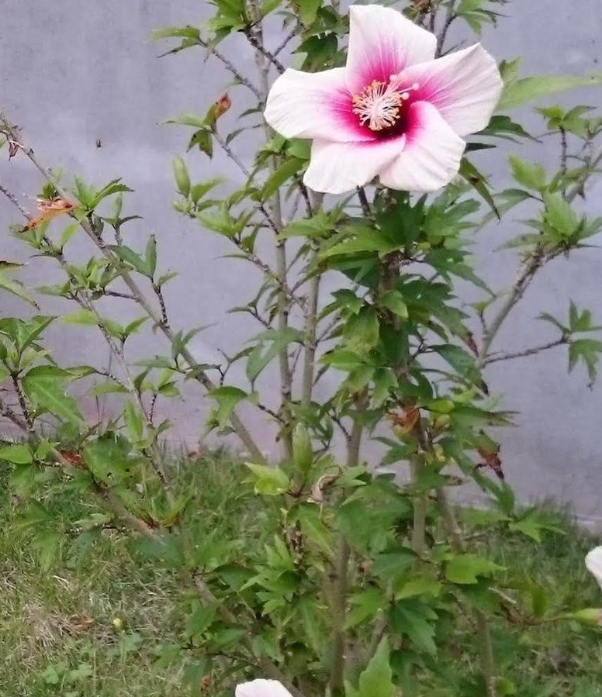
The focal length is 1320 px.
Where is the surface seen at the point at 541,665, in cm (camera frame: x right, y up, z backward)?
(52, -68, -285)

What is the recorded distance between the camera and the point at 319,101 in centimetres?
126

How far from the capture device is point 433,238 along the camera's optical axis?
1.33 metres

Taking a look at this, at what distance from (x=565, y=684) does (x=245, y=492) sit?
3.62ft

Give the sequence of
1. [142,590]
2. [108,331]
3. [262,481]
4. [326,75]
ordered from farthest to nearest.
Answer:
1. [142,590]
2. [108,331]
3. [262,481]
4. [326,75]

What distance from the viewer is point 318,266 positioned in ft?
4.77

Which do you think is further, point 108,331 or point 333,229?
point 108,331

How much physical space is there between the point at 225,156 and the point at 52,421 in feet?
2.86

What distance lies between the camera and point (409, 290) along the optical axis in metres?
1.40

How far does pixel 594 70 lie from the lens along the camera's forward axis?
10.3ft

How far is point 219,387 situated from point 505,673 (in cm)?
111

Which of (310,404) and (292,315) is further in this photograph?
(292,315)

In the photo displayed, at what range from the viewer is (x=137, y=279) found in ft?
12.5

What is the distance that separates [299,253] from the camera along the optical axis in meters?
1.63

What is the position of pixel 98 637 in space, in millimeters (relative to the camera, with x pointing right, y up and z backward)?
(-448, -641, -2898)

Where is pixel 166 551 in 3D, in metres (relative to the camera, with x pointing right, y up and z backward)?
(-0.18, -0.27, -1.74)

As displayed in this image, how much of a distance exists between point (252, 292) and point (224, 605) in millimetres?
1834

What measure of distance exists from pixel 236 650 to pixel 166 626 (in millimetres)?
1127

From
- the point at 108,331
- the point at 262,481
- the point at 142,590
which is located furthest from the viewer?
the point at 142,590

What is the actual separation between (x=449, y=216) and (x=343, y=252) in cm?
12

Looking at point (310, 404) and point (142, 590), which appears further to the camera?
point (142, 590)

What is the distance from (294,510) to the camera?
159cm

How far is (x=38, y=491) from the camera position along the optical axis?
1.88m
